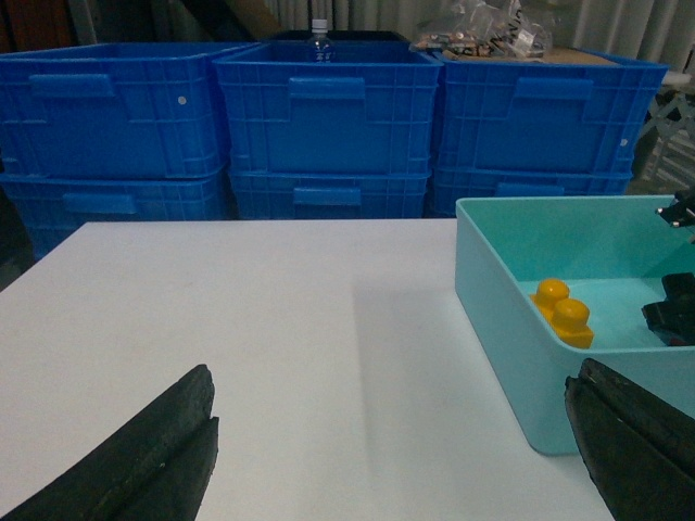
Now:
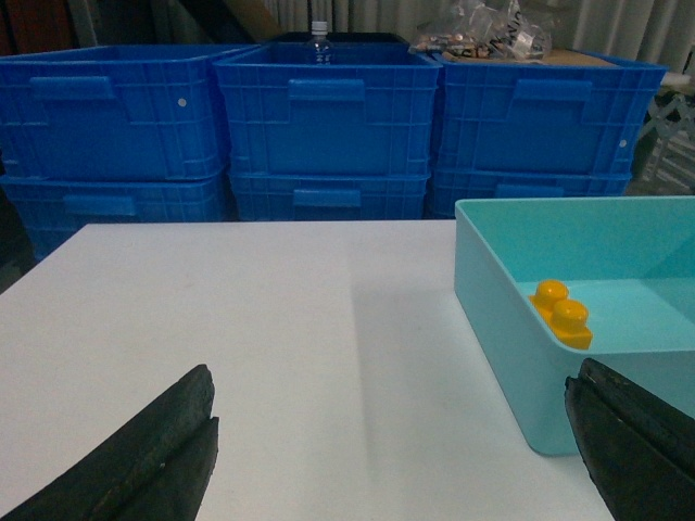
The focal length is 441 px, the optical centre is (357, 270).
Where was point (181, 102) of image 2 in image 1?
[181, 100]
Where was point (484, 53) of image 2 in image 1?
[485, 52]
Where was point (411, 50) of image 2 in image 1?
[411, 48]
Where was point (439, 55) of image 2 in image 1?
[439, 54]
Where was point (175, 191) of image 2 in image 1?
[175, 189]
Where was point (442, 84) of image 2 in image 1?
[443, 82]
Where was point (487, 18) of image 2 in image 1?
[487, 17]
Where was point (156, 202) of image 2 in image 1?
[156, 200]
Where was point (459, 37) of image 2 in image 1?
[460, 35]
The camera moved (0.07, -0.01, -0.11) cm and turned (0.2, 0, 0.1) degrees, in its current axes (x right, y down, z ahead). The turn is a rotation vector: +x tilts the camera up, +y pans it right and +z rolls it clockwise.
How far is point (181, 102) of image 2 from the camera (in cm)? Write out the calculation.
Match in image 1: (181, 100)
Lens distortion: small
Corrected for the turn = (181, 100) rotated by (-0.2, 0, -0.1) degrees = (181, 102)
Parallax in x = 181 - 181 = 0 px, too small to triangulate
Depth by eye ≈ 57.0 cm
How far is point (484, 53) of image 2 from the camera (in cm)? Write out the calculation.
Match in image 1: (485, 52)
Lens distortion: small
Corrected for the turn = (485, 52) rotated by (-0.2, 0, -0.1) degrees = (484, 54)
Parallax in y = 54 - 53 = 1 px, too small to triangulate
Depth by eye ≈ 78.2 cm
